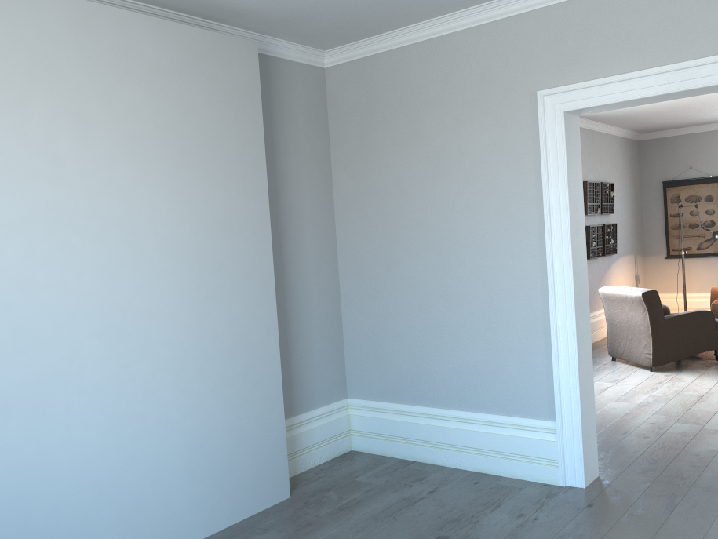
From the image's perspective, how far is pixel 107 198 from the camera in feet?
10.3

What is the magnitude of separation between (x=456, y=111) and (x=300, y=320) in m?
1.64

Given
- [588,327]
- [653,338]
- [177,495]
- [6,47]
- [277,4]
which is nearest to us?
[6,47]

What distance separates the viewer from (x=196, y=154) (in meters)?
3.54

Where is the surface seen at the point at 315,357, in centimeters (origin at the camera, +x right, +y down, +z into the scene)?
(-29, 59, 463)

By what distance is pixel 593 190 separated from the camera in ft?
28.6

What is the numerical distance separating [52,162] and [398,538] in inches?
92.4

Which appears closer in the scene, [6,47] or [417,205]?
[6,47]

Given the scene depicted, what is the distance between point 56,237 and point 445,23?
2.55 meters

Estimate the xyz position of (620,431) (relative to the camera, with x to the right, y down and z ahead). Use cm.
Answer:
(182, 113, 490)

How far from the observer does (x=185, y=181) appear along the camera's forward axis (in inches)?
137

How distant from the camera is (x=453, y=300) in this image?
14.1ft

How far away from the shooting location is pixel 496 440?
4.15m

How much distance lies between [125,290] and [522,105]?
93.1 inches

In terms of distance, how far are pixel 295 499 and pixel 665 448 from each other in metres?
2.37

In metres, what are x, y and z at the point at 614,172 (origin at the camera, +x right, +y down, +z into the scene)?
(3.47, -1.33, 9.56)

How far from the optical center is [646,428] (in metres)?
4.91

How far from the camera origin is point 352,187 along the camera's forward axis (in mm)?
4721

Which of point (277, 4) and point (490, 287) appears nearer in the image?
point (277, 4)

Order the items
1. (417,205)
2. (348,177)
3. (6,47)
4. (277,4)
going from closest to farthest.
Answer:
(6,47) < (277,4) < (417,205) < (348,177)

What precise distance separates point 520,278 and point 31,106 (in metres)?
2.67

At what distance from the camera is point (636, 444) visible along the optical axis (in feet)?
15.0

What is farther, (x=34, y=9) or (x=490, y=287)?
(x=490, y=287)
